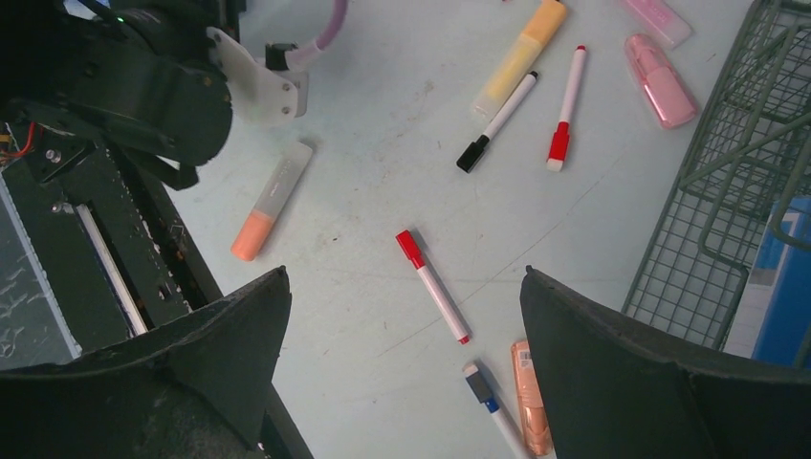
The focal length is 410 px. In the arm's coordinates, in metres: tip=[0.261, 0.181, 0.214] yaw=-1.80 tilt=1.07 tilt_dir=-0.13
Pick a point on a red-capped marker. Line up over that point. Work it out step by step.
Red-capped marker: at (435, 289)
Where the gripper would land: (448, 290)
Error right in the image ≈ -0.010 m
Error up in the image ≈ 0.001 m
Image right, in the arm's axes = (cos(yaw), sin(yaw)) = (cos(-1.80), sin(-1.80)) = (-0.227, -0.974)
Image up, in the arm's axes = (-sin(yaw), cos(yaw)) = (0.974, -0.227)
Move = error right * image right + error up * image up = -0.010 * (-0.227, -0.974) + 0.001 * (0.974, -0.227) = (0.003, 0.010) m
New position = tip + move = (0.261, 0.181) + (0.003, 0.010) = (0.264, 0.191) m
Distance to move = sqrt(0.003^2 + 0.010^2) = 0.010 m
Lined up before moving (within 0.02 m)? 0.010 < 0.02, so yes
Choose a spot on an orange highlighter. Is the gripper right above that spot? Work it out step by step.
Orange highlighter: at (271, 203)
Where the gripper would land: (448, 290)
Error right in the image ≈ -0.158 m
Error up in the image ≈ 0.077 m
Image right, in the arm's axes = (cos(yaw), sin(yaw)) = (cos(-1.80), sin(-1.80)) = (-0.227, -0.974)
Image up, in the arm's axes = (-sin(yaw), cos(yaw)) = (0.974, -0.227)
Move = error right * image right + error up * image up = -0.158 * (-0.227, -0.974) + 0.077 * (0.974, -0.227) = (0.111, 0.136) m
New position = tip + move = (0.261, 0.181) + (0.111, 0.136) = (0.372, 0.317) m
Distance to move = sqrt(0.111^2 + 0.136^2) = 0.176 m
Lined up (within 0.02 m)? 0.176 >= 0.02, so no
